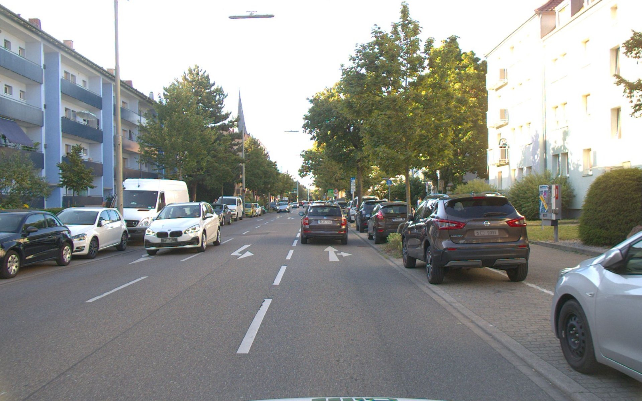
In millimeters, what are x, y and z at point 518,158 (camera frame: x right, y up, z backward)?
(13193, 2529, -37080)

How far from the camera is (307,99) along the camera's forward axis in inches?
1346

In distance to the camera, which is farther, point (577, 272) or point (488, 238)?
point (488, 238)

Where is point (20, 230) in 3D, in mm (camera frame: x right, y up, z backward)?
(-6954, -716, -12280)

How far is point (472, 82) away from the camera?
144 feet

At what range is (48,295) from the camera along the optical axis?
361 inches

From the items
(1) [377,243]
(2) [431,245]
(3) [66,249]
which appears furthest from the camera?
(1) [377,243]

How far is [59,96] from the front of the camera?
39.4m

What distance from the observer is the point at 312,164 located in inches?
3124

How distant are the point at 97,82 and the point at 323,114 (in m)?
24.7

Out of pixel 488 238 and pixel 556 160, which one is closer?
pixel 488 238

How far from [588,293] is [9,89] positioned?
127 ft

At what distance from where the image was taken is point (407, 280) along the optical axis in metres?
10.5

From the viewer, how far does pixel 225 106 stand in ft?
199

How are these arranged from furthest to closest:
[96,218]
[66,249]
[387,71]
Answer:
1. [96,218]
2. [387,71]
3. [66,249]

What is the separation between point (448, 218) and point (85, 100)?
133 ft

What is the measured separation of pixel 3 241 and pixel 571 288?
1134cm

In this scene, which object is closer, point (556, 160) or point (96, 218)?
point (96, 218)

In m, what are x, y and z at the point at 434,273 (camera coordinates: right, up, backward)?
(1.96, -1.31, -9.74)

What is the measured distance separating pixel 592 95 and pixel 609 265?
26674 millimetres

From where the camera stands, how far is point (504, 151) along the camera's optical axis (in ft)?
127

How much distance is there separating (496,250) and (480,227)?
0.47 meters

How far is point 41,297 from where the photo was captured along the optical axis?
8867 mm
